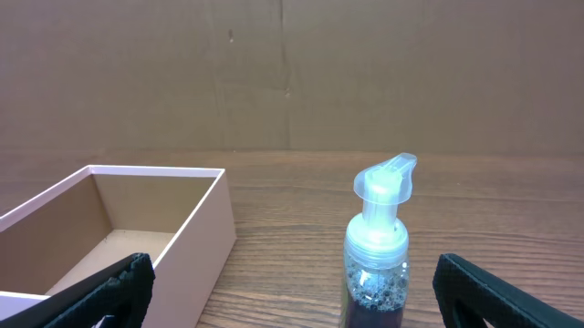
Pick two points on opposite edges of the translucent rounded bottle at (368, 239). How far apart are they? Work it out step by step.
Actual span ≈ 4.1 cm
Endpoints: (345, 238), (408, 242)
Apparent span = sqrt((408 - 345)^2 + (242 - 238)^2) = 63 px
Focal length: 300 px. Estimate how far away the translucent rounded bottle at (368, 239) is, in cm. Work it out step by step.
Distance from the camera = focal length * actual span / apparent span = 300 * 4.1 / 63 = 19.5 cm
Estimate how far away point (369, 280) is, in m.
0.188
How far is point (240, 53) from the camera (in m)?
0.568
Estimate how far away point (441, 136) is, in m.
0.585
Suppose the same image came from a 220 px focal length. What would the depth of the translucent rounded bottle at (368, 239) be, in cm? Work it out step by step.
Distance from the camera = focal length * actual span / apparent span = 220 * 4.1 / 63 = 14.3 cm
